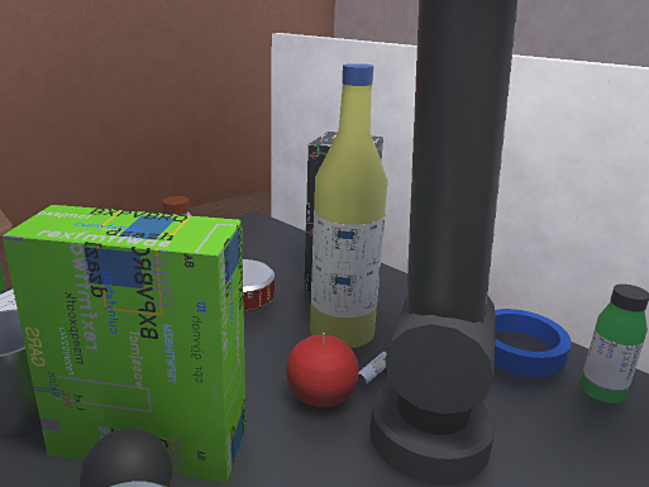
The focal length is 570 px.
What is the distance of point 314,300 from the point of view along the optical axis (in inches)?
25.19

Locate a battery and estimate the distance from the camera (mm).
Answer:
(372, 369), 586 mm

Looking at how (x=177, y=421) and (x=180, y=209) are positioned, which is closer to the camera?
(x=177, y=421)

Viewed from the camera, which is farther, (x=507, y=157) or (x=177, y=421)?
(x=507, y=157)

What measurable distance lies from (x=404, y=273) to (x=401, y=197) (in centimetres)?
11.4

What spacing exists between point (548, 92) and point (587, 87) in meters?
0.042

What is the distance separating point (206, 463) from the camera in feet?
1.486

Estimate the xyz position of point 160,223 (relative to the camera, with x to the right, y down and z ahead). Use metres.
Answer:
(-0.124, -0.015, 0.420)

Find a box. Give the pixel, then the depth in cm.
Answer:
(134, 330), 40.8 cm

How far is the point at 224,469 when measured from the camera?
17.84 inches

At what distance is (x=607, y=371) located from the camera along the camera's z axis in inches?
22.36

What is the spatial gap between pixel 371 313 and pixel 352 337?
34 millimetres

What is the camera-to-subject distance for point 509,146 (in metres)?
0.711

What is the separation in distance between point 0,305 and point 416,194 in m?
0.540

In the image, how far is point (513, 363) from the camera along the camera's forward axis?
0.611m

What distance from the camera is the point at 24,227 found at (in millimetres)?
403

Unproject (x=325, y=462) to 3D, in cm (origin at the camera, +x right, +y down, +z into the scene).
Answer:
(0.0, 18.6, 48.7)

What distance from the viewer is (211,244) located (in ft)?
1.275

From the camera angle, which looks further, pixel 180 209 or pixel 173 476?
pixel 180 209
